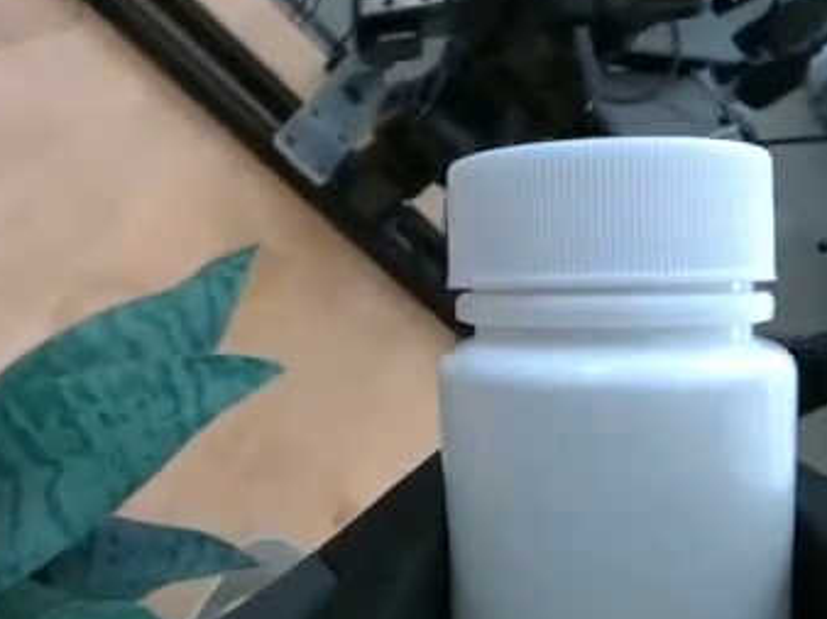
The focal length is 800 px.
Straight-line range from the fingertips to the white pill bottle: 3.6 centimeters.
